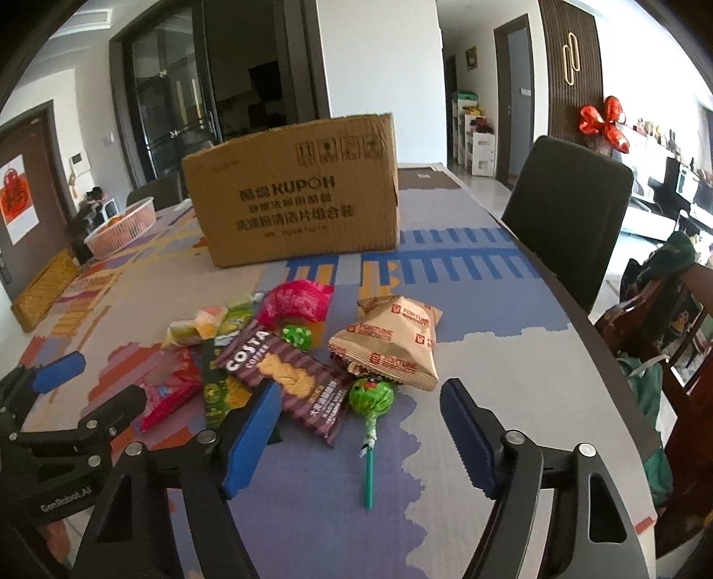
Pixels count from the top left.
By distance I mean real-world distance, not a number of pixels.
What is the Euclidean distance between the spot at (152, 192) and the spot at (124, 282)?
67.9 centimeters
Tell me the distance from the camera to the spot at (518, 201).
67.2 centimeters
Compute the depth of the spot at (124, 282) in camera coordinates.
35.3 centimeters
